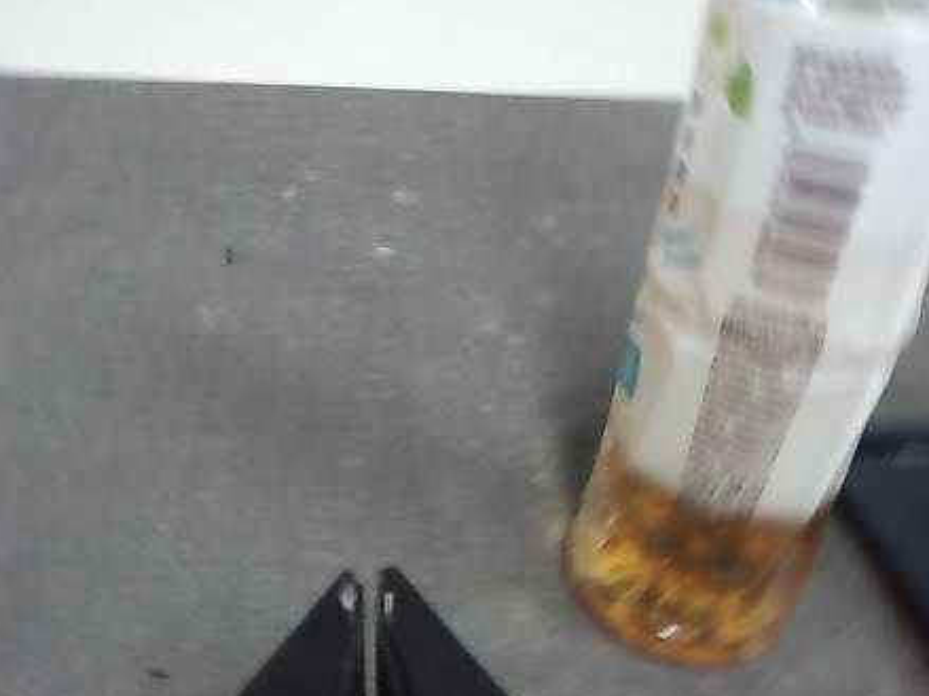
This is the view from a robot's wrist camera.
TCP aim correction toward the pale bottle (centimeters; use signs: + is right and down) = (8.5, -1.6)
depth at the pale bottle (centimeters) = 20.5
